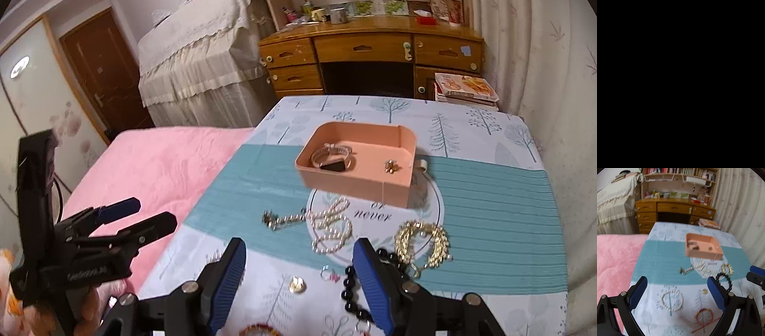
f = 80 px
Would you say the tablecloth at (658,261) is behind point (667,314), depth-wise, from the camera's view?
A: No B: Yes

B

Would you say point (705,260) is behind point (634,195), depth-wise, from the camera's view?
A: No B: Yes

A

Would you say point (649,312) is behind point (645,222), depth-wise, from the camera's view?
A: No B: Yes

A

